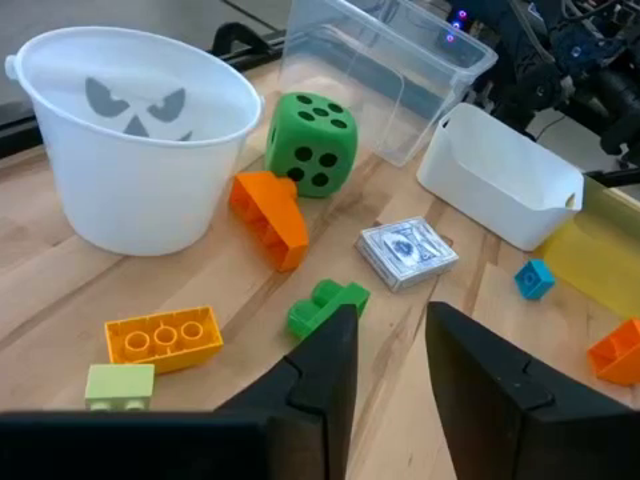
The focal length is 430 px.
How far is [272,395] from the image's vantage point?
0.063 meters

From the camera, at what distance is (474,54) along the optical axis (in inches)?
22.59

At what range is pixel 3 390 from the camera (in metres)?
0.252

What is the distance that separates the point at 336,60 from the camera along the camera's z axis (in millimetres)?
524

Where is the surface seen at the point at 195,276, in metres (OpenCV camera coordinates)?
(-0.096, 0.029, 0.344)

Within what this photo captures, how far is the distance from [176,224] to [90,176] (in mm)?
66

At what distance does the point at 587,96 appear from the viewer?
60.0 cm

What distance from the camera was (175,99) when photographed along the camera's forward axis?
377 mm

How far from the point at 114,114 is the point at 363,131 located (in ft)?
0.984

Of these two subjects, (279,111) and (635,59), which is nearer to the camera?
(279,111)

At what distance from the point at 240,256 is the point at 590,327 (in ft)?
1.265

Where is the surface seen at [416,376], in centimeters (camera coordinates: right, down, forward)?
(7.8, 11.0, 34.0)

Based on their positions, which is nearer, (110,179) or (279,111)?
(110,179)

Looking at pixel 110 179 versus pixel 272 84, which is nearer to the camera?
pixel 110 179

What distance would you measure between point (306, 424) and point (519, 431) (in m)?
0.030

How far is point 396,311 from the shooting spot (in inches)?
15.10

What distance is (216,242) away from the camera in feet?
1.239

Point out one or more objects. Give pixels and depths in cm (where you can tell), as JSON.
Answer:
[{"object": "small green block", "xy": [322, 306]}, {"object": "orange block", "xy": [270, 215], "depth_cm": 37.4}, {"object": "white round cup", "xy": [140, 134]}, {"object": "green die", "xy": [314, 143], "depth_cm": 41.1}, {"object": "pale green block", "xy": [119, 388], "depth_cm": 23.8}, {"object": "small card pack", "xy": [406, 251], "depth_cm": 41.7}]
